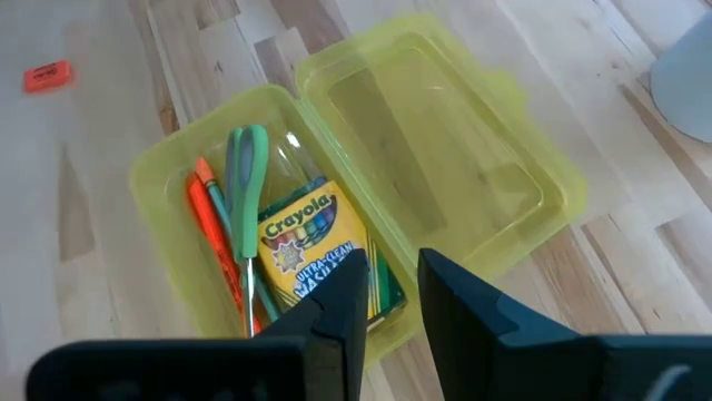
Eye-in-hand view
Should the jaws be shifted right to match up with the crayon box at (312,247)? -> no
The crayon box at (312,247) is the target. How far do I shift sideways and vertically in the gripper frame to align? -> left: 45 mm / down: 62 mm
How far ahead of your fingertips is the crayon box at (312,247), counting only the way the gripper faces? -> about 127 mm
